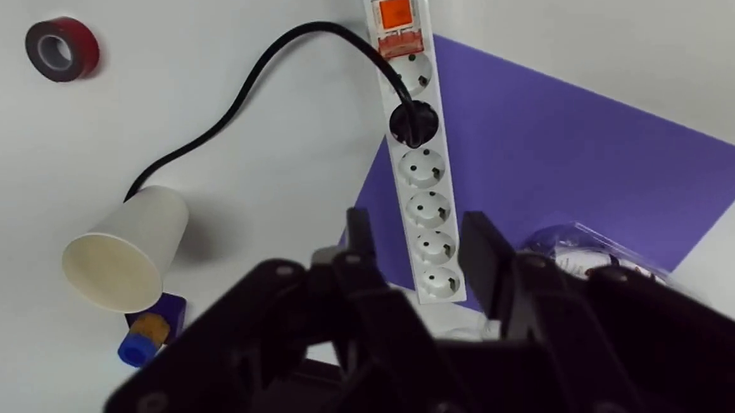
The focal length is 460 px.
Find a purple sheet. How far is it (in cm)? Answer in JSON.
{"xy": [563, 155], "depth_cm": 43.4}
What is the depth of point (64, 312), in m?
0.59
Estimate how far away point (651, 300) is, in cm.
10.9
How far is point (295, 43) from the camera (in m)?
0.40
